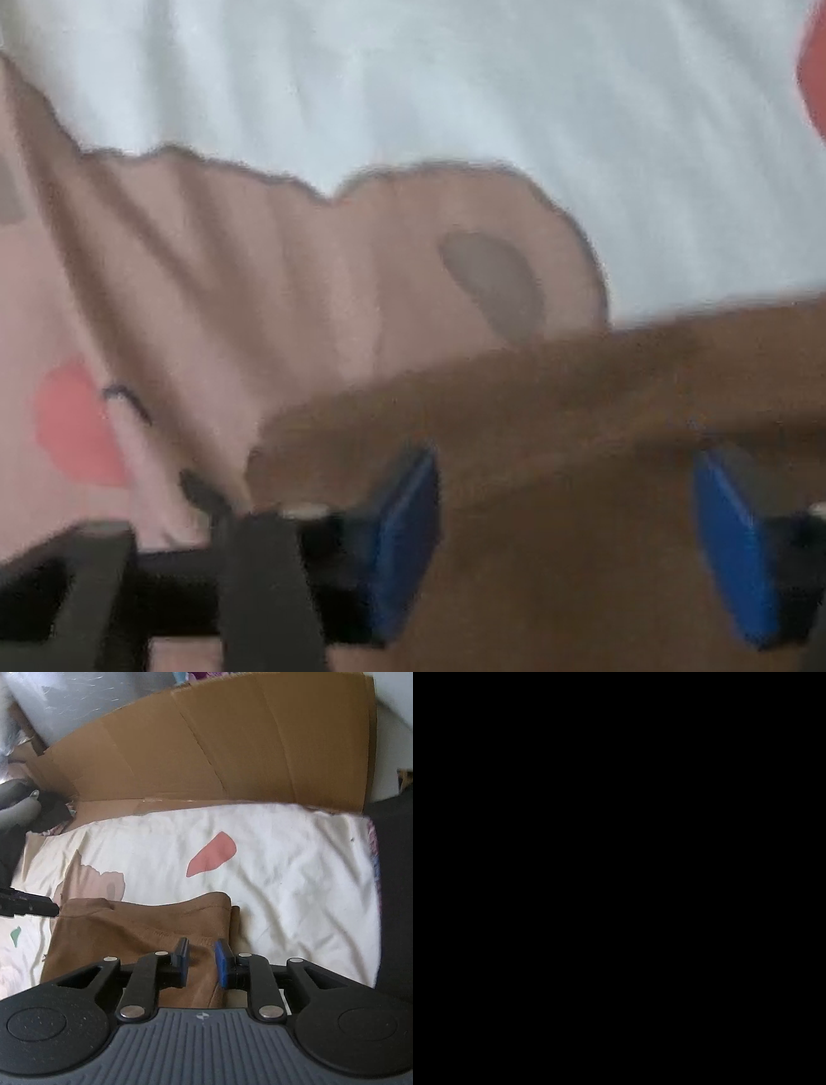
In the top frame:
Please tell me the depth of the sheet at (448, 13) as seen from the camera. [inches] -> The sheet at (448, 13) sits about 11.2 in away.
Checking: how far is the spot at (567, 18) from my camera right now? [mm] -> The spot at (567, 18) sits about 289 mm away.
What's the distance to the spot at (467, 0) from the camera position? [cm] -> It's 28.8 cm away.
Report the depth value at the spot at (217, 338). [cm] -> It's roughly 23.0 cm from the lens.
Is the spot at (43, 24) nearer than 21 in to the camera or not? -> yes
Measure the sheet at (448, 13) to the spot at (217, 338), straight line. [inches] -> Around 5.1 in, point to point.
